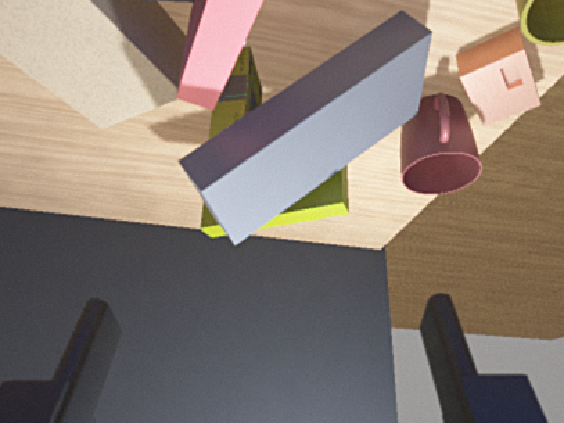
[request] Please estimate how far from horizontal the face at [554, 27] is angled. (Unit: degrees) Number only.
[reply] 88
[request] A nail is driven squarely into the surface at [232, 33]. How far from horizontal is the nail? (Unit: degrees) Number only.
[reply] 90
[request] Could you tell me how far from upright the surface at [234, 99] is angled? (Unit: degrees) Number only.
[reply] 0
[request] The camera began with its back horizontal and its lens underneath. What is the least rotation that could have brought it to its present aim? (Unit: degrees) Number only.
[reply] 61
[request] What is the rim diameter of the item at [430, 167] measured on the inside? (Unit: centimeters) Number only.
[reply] 9
